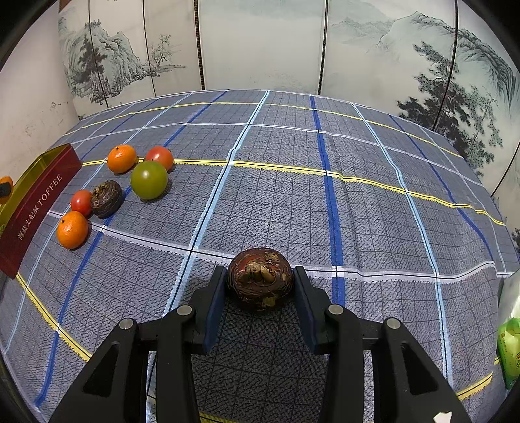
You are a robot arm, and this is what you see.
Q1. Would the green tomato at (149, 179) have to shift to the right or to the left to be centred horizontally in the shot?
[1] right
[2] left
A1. 1

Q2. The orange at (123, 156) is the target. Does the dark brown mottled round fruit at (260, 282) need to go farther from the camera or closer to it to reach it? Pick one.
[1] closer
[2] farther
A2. 2

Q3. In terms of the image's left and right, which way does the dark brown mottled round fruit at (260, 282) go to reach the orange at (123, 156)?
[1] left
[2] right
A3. 1

